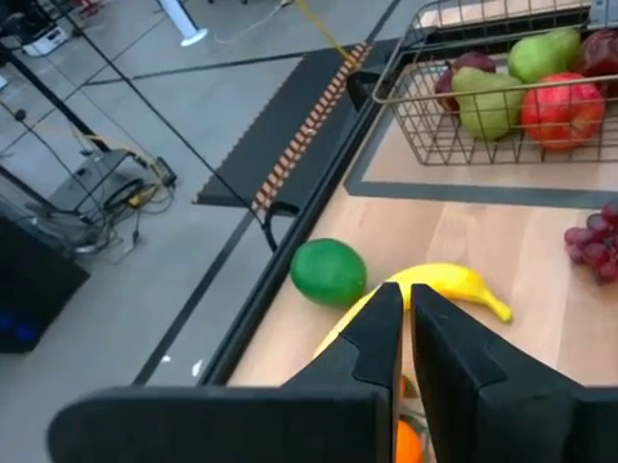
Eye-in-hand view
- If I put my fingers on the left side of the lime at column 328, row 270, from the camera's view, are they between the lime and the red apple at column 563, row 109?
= no
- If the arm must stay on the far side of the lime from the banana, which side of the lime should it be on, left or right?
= left
